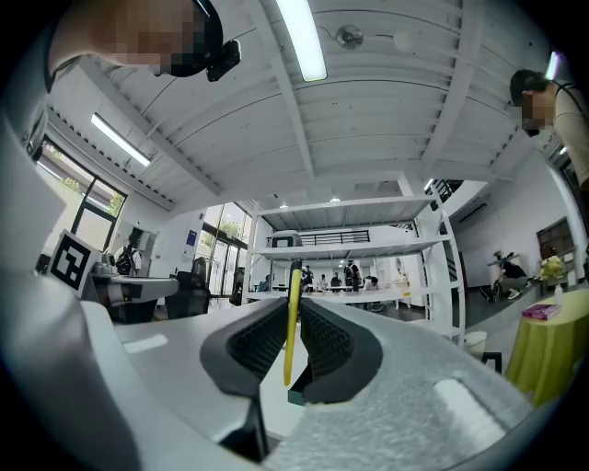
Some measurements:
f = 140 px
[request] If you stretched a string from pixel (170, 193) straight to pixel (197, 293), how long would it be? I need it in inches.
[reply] Approx. 115.2 inches.
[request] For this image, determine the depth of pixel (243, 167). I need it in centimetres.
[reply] Approx. 210.8 centimetres.
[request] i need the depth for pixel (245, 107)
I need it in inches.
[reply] Approx. 47.7 inches.
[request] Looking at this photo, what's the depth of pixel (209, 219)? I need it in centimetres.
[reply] Approx. 468.6 centimetres.
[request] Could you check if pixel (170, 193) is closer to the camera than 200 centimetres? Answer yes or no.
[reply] No.
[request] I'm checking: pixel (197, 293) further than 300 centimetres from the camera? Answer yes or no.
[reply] No.
